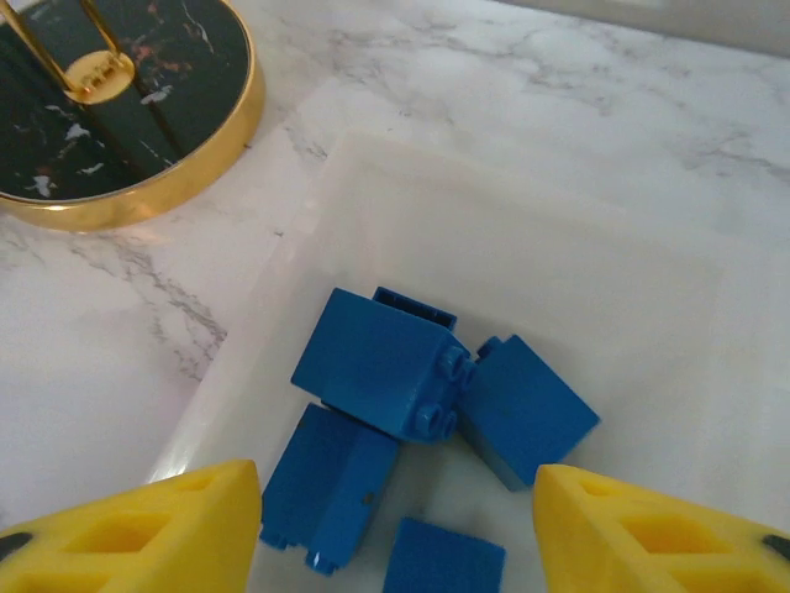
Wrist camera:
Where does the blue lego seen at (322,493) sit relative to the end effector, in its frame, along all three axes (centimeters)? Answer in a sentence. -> In the tool frame, the blue lego seen at (322,493) is offset from the fingertips by 2.3 centimeters left, 4.2 centimeters down and 3.8 centimeters forward.
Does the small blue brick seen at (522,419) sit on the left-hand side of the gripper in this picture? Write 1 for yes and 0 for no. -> 0
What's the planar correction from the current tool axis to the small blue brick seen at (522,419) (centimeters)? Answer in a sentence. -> Aligning the claw with the small blue brick seen at (522,419) in the gripper's own frame takes 3.9 centimeters right and 2.5 centimeters down.
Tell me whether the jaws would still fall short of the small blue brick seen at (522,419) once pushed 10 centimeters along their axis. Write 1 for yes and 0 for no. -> 0
